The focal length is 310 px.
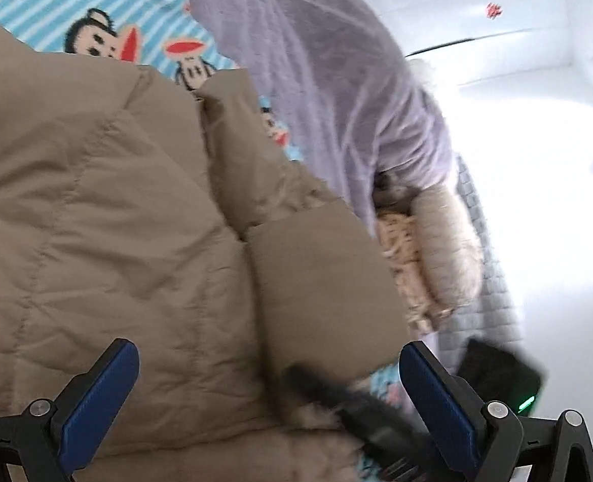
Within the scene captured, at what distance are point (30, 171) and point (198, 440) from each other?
0.559 ft

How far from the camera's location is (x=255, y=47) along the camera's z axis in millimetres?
420

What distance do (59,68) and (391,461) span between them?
26.2 centimetres

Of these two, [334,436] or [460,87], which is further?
[460,87]

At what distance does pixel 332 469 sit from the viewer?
0.965ft

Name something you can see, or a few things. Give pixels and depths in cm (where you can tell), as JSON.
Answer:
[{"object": "blanket", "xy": [26, 7]}, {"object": "lilac cover", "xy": [314, 57], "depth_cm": 64.6}]

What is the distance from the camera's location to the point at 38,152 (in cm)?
8.9

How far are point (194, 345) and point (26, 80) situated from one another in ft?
0.52

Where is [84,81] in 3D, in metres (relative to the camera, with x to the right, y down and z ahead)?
(-0.107, -0.085, 0.120)

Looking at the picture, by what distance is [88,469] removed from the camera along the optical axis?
3.57 inches

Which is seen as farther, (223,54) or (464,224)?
(464,224)

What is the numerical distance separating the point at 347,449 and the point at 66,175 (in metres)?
0.41

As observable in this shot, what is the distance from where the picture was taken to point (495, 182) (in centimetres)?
154.6

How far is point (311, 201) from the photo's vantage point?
1.087 ft

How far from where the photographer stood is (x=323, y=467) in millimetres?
278

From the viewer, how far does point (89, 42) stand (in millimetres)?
156

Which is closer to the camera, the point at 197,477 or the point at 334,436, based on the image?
the point at 197,477

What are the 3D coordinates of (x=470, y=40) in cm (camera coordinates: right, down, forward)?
(126.0, -140.2, 162.2)
